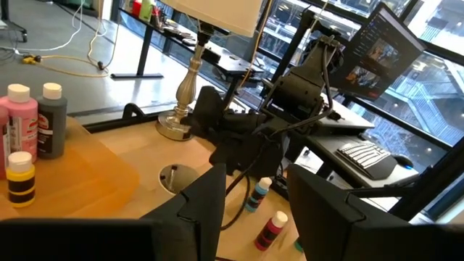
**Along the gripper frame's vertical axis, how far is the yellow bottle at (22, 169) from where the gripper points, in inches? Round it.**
Down 5 inches

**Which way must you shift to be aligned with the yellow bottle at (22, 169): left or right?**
Left

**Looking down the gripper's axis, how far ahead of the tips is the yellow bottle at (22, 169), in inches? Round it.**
~9 inches

